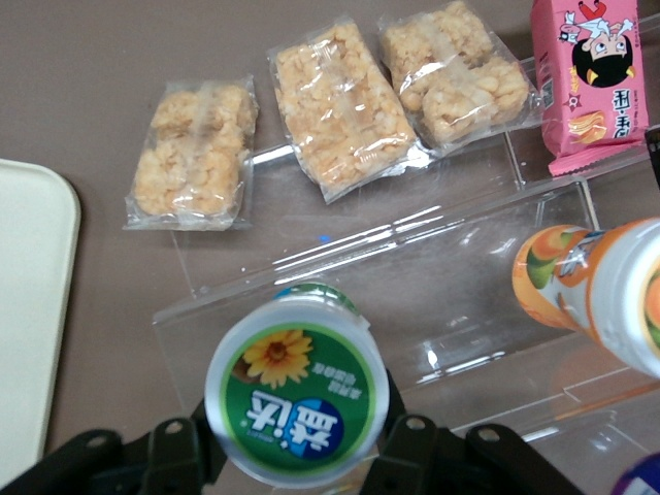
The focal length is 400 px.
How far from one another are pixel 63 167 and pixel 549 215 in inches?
13.96

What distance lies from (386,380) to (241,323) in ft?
0.151

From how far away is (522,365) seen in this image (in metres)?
0.287

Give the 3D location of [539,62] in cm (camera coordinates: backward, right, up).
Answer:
(-24.7, 12.9, 11.7)

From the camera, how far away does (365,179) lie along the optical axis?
0.248 m

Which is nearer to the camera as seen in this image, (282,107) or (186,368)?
(282,107)

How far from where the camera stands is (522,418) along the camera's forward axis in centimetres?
28.8

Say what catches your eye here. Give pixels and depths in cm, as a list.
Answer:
- green gum (297,404): 11.7 cm

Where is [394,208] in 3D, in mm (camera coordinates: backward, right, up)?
(-287, 43, 28)

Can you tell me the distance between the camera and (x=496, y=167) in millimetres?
283

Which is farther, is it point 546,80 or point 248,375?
point 546,80

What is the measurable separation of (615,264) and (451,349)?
17.3 cm

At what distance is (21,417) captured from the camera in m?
0.290

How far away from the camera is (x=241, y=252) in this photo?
28.9 cm

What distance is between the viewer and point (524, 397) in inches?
11.32

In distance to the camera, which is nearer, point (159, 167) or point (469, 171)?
point (159, 167)

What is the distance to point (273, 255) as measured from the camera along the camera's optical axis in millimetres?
289
